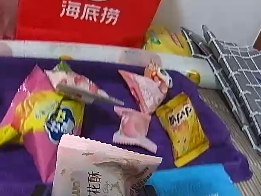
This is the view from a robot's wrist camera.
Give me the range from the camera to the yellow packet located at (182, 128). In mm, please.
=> About 315 mm.
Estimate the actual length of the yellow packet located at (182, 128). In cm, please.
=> About 8.5 cm.
